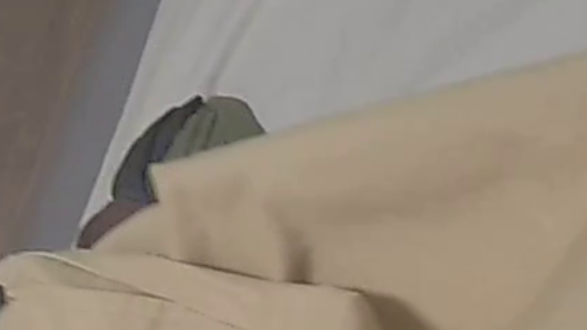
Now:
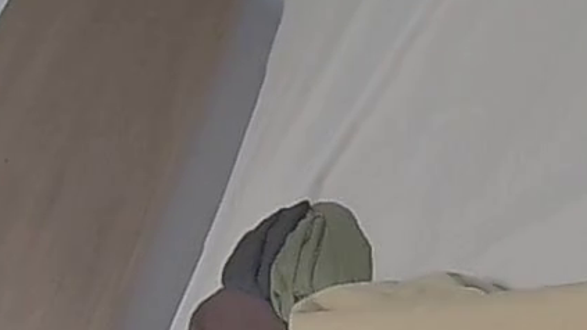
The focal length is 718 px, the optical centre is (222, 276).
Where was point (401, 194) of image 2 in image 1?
[300, 68]
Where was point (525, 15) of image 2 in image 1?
out of view
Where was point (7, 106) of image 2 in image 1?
out of view
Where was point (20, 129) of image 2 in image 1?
out of view
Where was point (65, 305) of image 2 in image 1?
out of view
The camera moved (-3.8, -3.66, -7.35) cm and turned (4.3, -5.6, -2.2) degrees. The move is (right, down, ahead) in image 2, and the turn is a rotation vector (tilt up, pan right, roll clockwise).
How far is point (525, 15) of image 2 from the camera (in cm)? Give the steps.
Match in image 1: out of view, so can't triangulate
Estimated depth ≈ 47.7 cm
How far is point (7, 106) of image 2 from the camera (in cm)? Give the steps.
Match in image 1: out of view, so can't triangulate
Estimated depth ≈ 117.3 cm
